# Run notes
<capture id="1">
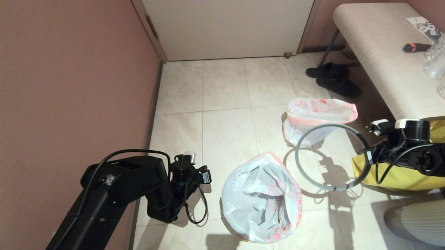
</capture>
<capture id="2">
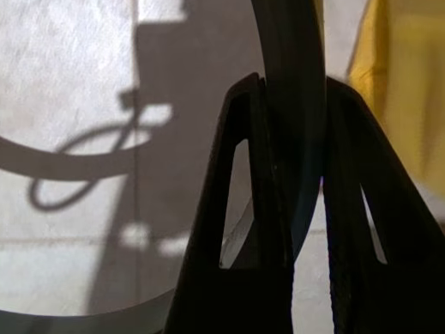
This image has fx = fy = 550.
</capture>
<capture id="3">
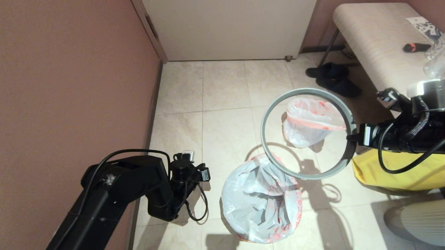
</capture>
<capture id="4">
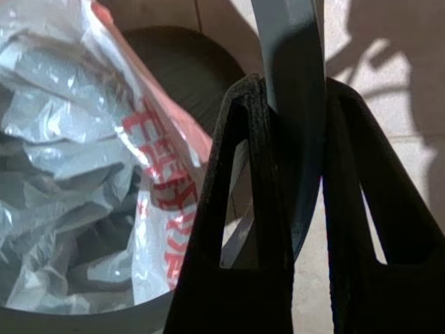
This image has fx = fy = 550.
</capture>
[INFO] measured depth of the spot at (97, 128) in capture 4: 35 centimetres
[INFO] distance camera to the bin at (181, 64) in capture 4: 52 centimetres
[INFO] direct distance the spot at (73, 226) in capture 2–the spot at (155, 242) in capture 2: 6 centimetres
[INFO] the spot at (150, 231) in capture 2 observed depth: 43 centimetres
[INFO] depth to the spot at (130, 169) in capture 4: 36 centimetres
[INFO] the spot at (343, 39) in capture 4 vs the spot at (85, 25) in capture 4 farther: the spot at (343, 39) in capture 4
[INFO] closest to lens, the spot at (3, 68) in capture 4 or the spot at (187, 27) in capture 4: the spot at (3, 68) in capture 4
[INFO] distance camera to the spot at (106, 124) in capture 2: 40 centimetres
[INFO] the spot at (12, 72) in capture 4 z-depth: 35 centimetres
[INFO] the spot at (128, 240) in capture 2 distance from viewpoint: 43 centimetres
